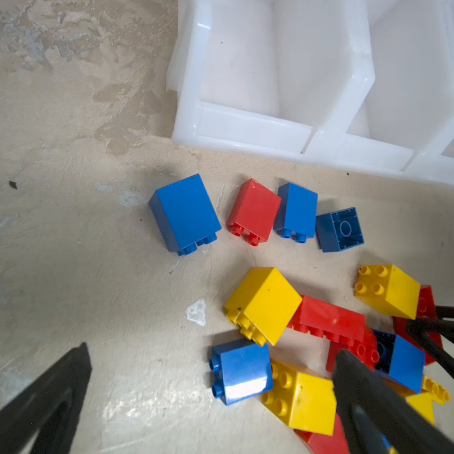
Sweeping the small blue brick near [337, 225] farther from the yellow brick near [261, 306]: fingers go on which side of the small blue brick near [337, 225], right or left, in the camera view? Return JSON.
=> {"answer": "left"}
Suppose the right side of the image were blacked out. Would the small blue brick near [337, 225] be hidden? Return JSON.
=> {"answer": "yes"}
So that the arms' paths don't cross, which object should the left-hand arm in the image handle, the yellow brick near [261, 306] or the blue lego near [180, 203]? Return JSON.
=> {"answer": "the blue lego"}
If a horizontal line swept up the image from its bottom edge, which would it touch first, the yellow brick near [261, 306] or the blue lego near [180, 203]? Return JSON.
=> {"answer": "the yellow brick"}
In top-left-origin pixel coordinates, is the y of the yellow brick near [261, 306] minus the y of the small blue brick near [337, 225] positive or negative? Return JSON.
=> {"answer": "positive"}
